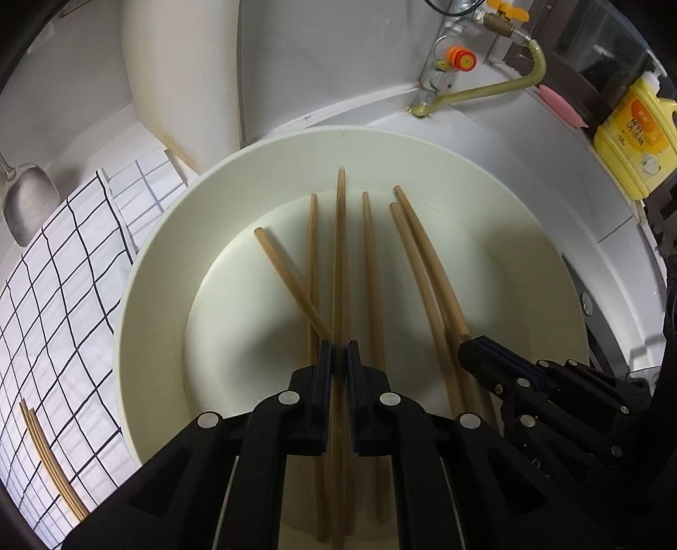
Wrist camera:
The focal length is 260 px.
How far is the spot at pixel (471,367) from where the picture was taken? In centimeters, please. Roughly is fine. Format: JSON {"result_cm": 13}
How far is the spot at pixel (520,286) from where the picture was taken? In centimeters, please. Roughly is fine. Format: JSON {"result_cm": 19}
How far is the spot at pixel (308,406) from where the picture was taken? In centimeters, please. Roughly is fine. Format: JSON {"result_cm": 8}
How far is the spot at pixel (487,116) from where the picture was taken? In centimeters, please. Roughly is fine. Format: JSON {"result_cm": 28}
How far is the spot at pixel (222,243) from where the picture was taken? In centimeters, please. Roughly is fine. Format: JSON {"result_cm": 16}
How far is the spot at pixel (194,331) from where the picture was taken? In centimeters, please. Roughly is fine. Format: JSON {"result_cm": 14}
